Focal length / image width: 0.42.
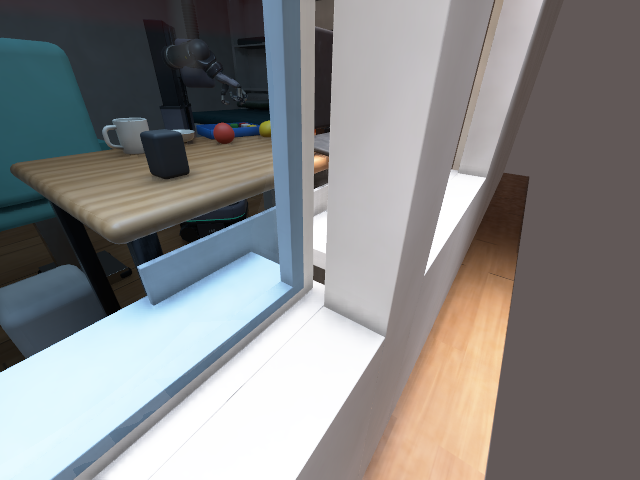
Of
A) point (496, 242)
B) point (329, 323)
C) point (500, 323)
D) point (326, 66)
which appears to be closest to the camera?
point (329, 323)

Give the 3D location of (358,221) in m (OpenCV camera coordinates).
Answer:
(0.053, -0.026, 0.380)

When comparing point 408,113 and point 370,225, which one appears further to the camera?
point 370,225

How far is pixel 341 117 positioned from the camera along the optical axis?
33.5cm

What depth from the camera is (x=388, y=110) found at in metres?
0.300

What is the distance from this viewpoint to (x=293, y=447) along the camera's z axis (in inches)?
11.90

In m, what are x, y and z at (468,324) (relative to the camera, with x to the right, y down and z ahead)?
(0.683, 0.388, 1.265)

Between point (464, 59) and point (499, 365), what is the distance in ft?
3.815

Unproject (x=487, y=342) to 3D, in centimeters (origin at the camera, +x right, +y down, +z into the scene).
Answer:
(71.7, 43.9, 117.7)

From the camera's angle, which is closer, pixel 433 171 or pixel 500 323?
pixel 433 171

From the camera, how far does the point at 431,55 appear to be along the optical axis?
258mm

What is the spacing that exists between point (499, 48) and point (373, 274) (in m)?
1.162

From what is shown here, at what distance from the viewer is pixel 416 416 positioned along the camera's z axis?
90.8cm

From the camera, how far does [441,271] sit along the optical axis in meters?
0.845

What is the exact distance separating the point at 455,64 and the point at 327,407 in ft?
1.397

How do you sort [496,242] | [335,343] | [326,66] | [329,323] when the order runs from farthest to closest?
1. [496,242]
2. [326,66]
3. [329,323]
4. [335,343]

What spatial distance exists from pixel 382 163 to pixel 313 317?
27.9 centimetres

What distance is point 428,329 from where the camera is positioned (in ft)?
3.632

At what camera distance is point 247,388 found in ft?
1.180

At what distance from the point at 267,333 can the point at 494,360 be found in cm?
107.6

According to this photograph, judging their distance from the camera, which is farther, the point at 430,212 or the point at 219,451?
the point at 430,212

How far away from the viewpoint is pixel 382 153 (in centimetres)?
32.3

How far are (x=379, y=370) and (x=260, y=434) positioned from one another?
0.241 metres
